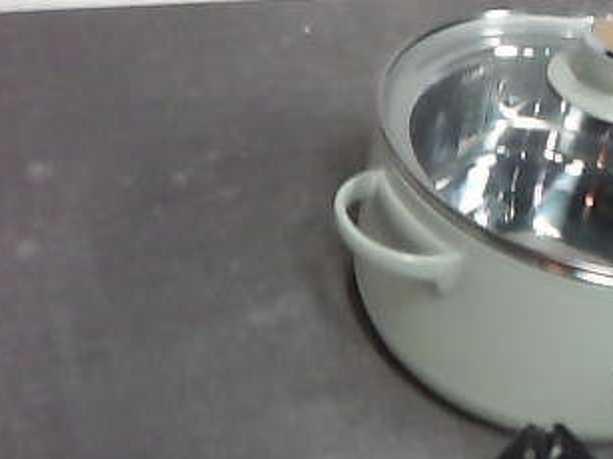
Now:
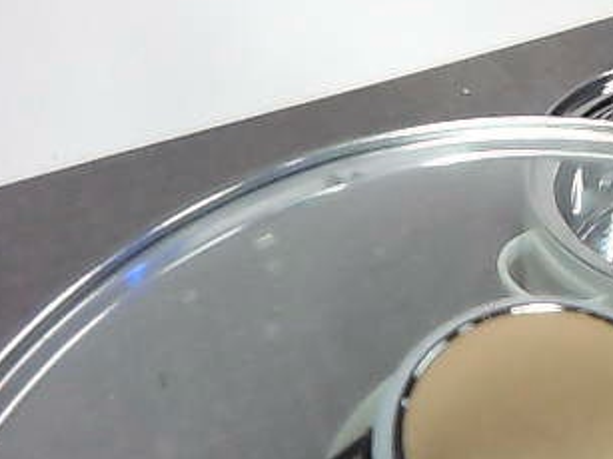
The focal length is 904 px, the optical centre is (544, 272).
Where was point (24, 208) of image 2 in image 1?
out of view
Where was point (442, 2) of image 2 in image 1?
out of view
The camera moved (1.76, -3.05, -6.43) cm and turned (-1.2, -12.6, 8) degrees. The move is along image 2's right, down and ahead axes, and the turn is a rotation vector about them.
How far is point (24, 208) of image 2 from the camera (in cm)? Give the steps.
In image 1: out of view, so can't triangulate
Estimated depth ≈ 74.7 cm
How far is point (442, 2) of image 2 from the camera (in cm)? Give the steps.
In image 1: out of view, so can't triangulate
Estimated depth ≈ 84.0 cm
